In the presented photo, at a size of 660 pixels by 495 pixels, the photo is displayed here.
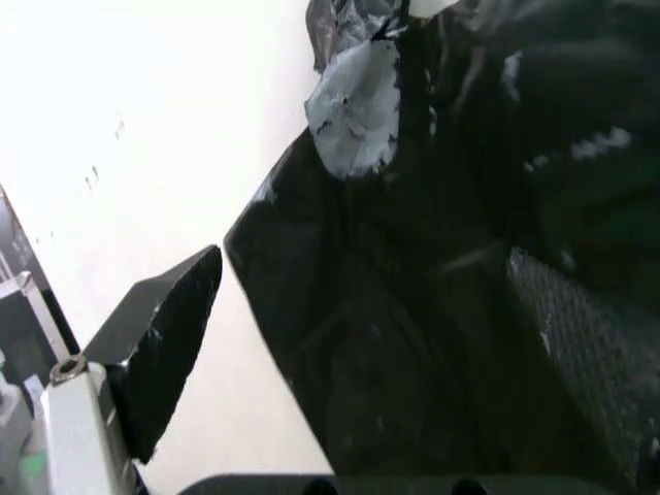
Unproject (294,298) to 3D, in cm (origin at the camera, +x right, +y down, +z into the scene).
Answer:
(-2.6, 2.9, 27.7)

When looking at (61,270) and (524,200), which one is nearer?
(524,200)

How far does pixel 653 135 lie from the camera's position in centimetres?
14.4

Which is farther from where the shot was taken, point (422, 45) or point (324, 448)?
point (324, 448)

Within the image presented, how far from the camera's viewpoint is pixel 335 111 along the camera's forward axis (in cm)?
20.8

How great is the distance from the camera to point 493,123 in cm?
18.5

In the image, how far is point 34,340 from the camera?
971 millimetres

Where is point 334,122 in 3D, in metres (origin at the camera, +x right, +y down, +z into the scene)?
(0.005, -0.061, 0.210)

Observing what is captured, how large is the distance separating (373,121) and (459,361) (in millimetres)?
140

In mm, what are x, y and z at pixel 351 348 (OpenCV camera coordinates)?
(21, 61, 280)

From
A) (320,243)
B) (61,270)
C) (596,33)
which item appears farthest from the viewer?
(61,270)

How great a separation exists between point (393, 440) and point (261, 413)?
0.22 metres

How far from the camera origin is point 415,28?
0.667 ft

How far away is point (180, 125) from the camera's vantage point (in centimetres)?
37.1

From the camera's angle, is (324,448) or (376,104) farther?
(324,448)

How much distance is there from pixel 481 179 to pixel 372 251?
3.34 inches

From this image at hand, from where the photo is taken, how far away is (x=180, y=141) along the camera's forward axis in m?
0.38

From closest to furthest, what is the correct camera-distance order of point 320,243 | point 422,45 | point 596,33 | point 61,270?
point 596,33, point 422,45, point 320,243, point 61,270

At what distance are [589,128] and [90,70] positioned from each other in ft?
1.71

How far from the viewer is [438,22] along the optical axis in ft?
0.64

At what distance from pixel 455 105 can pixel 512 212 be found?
2.23 inches

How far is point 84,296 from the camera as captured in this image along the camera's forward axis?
635 mm

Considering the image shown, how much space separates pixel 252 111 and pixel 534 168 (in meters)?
0.24
